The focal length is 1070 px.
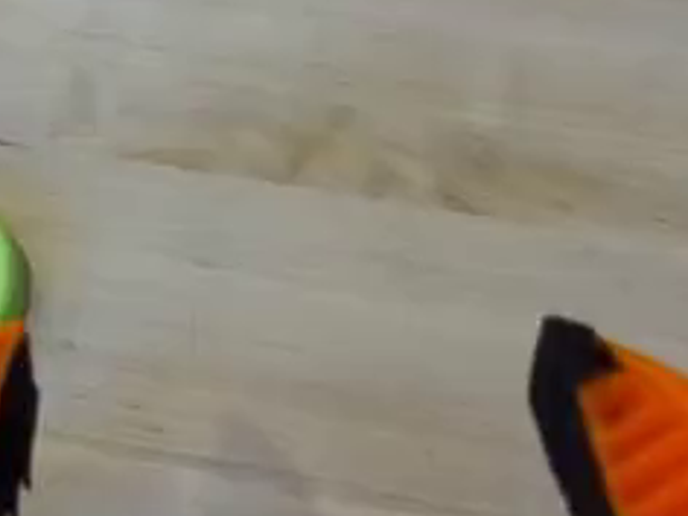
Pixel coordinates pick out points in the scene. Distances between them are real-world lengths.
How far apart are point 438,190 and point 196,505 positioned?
6.94 inches

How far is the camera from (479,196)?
0.49m

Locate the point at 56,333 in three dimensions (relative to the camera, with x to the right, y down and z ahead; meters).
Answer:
(-0.127, 0.033, 0.463)

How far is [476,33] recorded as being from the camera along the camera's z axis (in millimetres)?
520

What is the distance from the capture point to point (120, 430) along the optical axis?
0.45m

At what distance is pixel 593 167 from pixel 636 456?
310 millimetres

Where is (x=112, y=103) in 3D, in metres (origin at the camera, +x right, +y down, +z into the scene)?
(-0.111, -0.074, 0.508)

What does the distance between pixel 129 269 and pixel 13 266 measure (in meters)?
0.05

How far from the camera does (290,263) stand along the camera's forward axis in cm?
47.4

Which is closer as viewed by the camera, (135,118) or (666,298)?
(666,298)

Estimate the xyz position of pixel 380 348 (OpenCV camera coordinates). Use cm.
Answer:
(1.5, 3.9, 45.8)

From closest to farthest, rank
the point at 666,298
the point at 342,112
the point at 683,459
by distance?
1. the point at 683,459
2. the point at 666,298
3. the point at 342,112

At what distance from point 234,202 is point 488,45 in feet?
0.47

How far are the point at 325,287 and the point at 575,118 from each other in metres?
0.14

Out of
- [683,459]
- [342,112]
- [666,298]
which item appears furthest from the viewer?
[342,112]

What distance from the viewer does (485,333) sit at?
0.46 metres

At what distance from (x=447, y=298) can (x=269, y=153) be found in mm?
108

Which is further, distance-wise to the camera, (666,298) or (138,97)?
(138,97)

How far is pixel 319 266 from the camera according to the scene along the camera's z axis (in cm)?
47.4

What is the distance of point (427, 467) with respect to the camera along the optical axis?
0.44 metres

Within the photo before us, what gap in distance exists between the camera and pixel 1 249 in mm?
457

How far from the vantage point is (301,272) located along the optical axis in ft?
1.55
